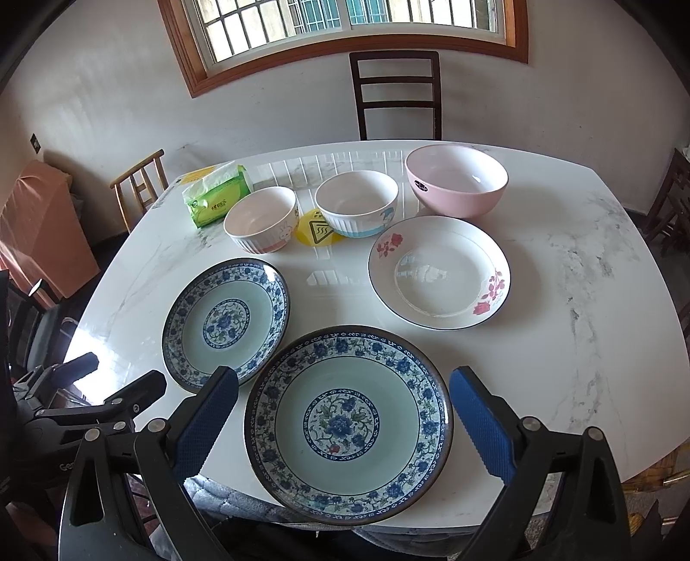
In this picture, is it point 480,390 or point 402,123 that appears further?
point 402,123

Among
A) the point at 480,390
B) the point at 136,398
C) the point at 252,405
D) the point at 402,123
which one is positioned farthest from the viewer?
the point at 402,123

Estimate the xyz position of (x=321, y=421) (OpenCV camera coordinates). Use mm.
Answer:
(-22, 124, 235)

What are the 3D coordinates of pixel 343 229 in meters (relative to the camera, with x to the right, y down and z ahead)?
(0.000, -0.083, 0.339)

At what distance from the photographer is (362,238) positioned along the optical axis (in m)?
0.373

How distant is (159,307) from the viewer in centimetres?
36.9

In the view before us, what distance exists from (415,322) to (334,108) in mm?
1081

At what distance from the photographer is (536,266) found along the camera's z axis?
0.297m

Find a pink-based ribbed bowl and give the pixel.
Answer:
(261, 225)

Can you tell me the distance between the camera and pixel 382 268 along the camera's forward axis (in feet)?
1.041

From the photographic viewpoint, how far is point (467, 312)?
0.903ft

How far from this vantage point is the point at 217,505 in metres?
0.213

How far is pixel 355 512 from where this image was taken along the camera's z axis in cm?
17.0

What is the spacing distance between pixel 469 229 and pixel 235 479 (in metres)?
0.410

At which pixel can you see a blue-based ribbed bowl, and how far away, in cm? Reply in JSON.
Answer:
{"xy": [356, 202], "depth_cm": 39.0}

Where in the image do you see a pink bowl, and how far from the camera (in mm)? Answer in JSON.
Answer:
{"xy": [456, 180], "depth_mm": 367}

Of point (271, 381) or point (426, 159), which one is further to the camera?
point (426, 159)

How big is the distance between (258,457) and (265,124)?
50.25 inches

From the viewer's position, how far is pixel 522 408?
20.6 cm

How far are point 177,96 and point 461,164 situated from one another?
136.8cm
